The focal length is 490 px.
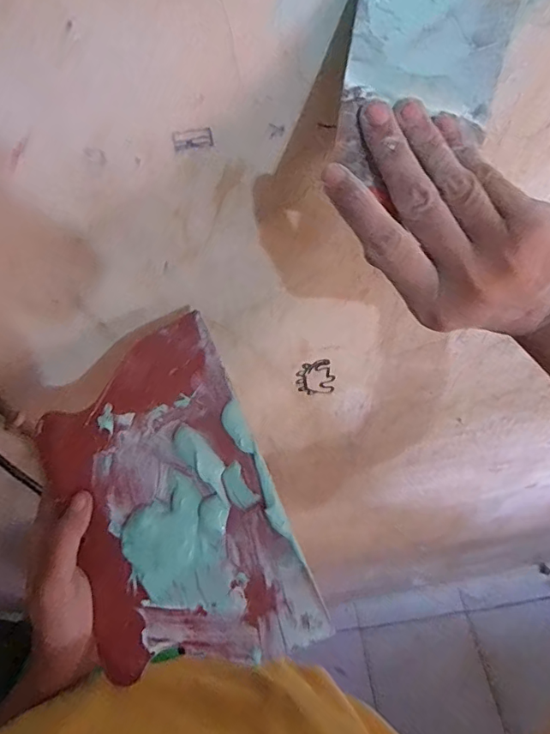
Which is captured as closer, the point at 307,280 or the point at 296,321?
the point at 307,280

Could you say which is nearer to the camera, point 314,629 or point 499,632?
point 314,629

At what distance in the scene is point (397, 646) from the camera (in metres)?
1.338

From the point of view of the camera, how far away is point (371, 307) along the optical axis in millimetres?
382

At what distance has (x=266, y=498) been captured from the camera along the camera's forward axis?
0.947 ft

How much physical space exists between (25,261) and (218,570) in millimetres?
225

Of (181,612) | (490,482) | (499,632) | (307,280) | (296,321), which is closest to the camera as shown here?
(181,612)

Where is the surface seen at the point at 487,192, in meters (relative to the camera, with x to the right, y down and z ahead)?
(0.094, -0.077, 0.214)

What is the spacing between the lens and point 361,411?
515 millimetres

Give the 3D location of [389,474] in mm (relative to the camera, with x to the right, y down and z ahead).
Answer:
(160, 150, 679)

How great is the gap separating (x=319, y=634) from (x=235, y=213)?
248mm

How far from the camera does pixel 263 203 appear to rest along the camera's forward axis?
0.294 m

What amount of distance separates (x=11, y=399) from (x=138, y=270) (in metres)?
0.173

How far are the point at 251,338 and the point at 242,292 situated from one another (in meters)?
0.051

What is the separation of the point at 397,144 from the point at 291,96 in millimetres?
67

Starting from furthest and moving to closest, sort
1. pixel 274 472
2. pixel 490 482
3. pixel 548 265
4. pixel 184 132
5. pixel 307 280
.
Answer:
1. pixel 490 482
2. pixel 274 472
3. pixel 307 280
4. pixel 184 132
5. pixel 548 265

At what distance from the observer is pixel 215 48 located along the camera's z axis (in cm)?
22.4

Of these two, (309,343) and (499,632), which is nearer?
(309,343)

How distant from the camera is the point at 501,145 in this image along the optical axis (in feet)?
0.925

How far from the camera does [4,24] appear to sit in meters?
0.206

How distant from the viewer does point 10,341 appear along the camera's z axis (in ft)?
1.176

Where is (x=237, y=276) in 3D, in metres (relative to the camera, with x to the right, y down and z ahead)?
(-0.026, -0.063, 0.336)

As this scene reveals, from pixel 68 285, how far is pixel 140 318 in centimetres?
5.5
